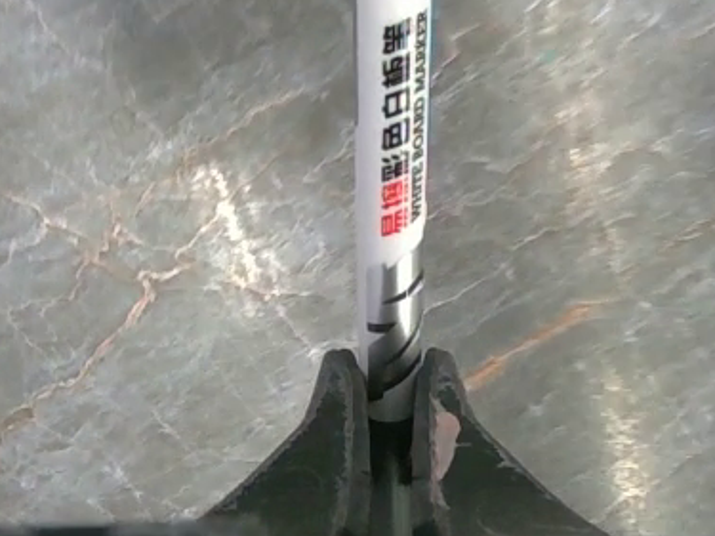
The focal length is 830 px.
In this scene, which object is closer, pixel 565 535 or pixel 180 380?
pixel 565 535

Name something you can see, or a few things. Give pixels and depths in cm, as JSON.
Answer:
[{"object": "marker", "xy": [395, 92], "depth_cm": 10.6}]

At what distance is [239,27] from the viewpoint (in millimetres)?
206

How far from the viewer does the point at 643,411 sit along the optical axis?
0.919ft

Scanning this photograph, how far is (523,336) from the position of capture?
0.849 feet

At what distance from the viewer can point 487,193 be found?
0.772 feet

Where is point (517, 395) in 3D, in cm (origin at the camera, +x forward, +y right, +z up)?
(26.9, 5.3, -4.2)

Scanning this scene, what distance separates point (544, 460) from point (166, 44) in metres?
0.182

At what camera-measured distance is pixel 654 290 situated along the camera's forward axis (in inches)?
10.19

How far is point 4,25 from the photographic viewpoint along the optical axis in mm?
199

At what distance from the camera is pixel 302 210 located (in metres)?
0.230

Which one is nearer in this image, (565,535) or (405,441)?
(565,535)

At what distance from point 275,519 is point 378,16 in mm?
61

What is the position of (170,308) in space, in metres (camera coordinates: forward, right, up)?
(0.237, -0.052, -0.011)

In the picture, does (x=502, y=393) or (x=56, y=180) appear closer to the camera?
(x=56, y=180)

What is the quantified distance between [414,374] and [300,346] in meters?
0.122

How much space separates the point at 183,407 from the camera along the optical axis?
252 mm

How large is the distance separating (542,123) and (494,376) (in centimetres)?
8.4
